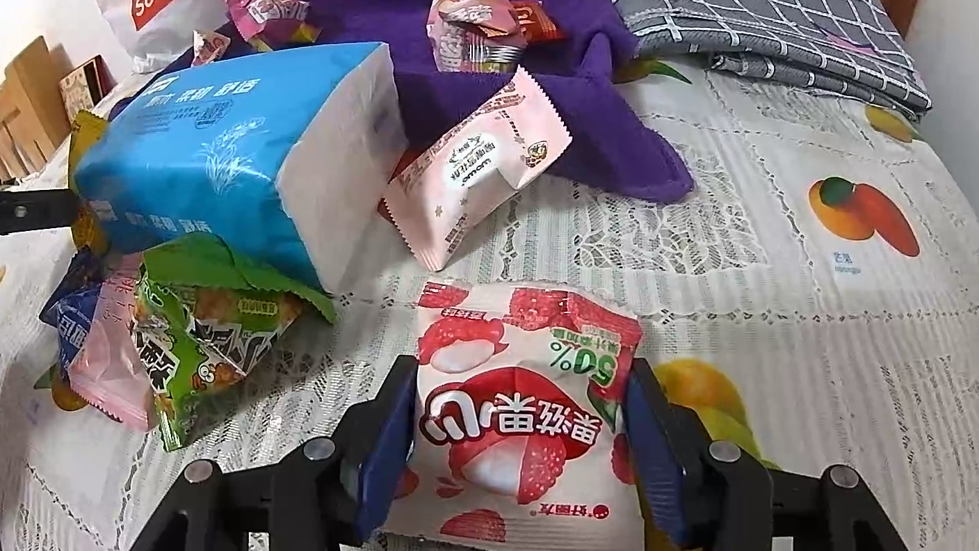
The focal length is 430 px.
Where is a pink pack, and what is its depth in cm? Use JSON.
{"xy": [513, 138], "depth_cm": 14.8}
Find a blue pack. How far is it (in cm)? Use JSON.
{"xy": [274, 154], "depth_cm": 10.7}
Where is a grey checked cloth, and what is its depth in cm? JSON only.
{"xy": [776, 0], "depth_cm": 28.1}
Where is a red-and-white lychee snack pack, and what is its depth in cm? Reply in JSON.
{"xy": [517, 461], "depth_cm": 9.3}
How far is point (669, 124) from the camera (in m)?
0.207
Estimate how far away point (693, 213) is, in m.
0.167
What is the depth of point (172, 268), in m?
0.076
